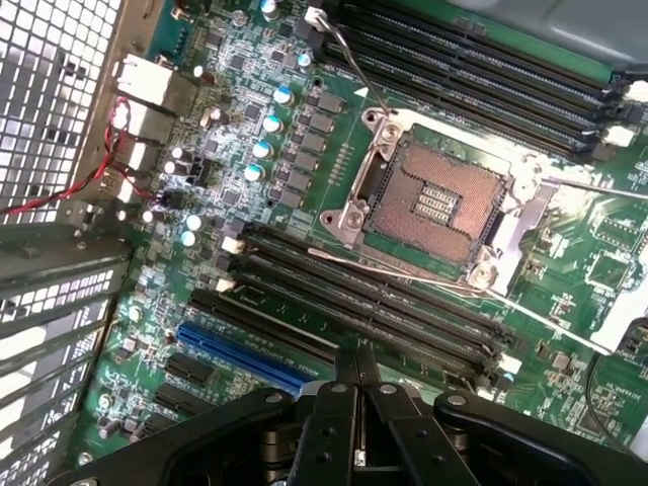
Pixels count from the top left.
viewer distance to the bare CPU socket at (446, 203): 202 mm
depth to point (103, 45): 171 mm
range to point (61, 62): 155 mm
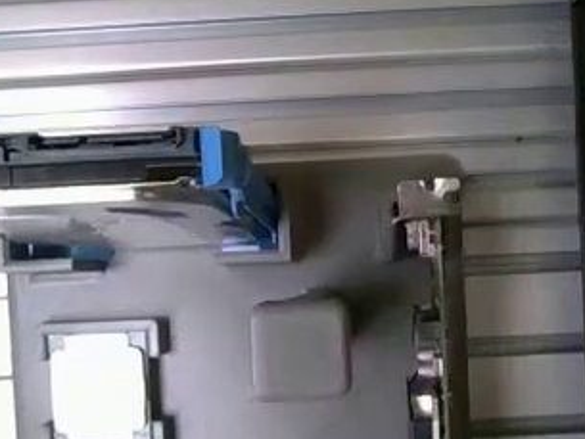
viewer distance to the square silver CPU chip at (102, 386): 347 mm
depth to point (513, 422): 350 mm
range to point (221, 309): 359 mm
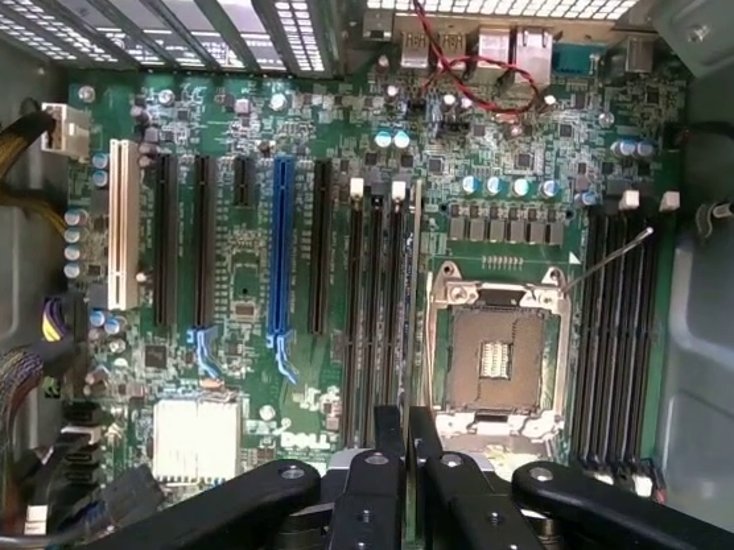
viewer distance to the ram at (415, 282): 272 mm
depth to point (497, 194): 272 mm
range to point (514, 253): 275 mm
